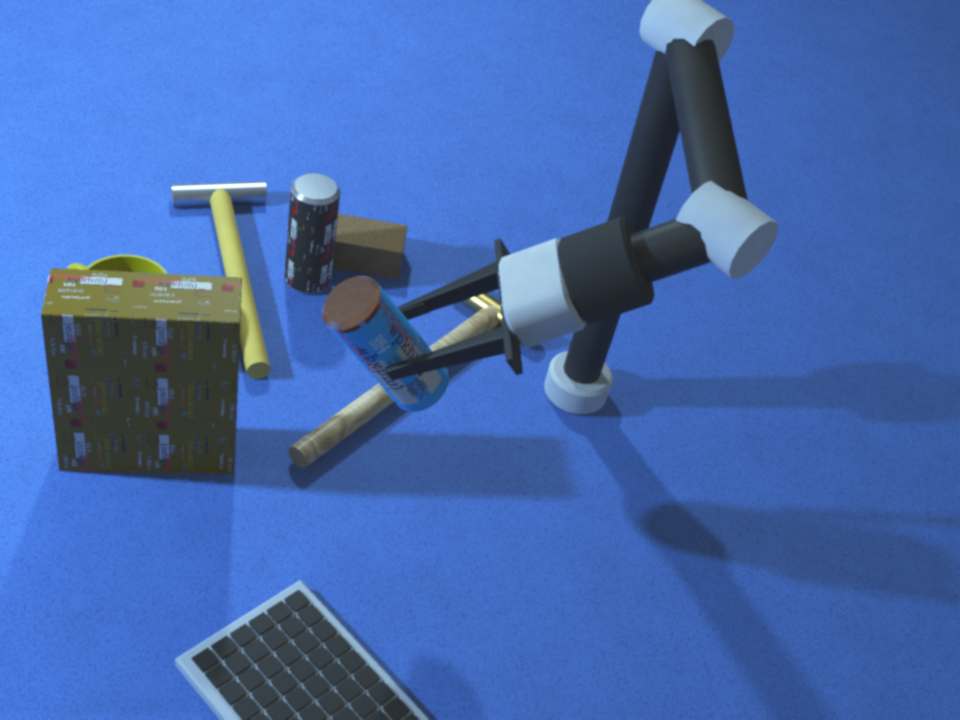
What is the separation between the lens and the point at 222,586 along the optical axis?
1.06m

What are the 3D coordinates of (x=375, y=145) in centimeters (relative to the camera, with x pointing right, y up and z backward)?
(-13.8, 28.3, -158.0)

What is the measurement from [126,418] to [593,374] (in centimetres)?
47.8

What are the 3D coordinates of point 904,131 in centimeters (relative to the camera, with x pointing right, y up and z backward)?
(65.4, 35.2, -184.2)

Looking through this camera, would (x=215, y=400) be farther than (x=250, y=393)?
No

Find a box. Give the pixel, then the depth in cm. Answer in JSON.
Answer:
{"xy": [369, 246], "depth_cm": 136.5}

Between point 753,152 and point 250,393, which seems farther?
point 753,152

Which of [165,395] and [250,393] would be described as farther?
[250,393]

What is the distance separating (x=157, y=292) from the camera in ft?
3.36

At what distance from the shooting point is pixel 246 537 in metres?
1.10

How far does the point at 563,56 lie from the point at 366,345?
100.6cm

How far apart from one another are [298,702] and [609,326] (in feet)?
1.59

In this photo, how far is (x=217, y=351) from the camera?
3.393 feet

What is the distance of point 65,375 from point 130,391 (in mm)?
56

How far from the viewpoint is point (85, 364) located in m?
1.03

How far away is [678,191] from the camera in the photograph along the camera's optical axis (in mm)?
1622

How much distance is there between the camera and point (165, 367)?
3.414ft

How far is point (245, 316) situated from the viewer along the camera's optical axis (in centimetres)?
127.3
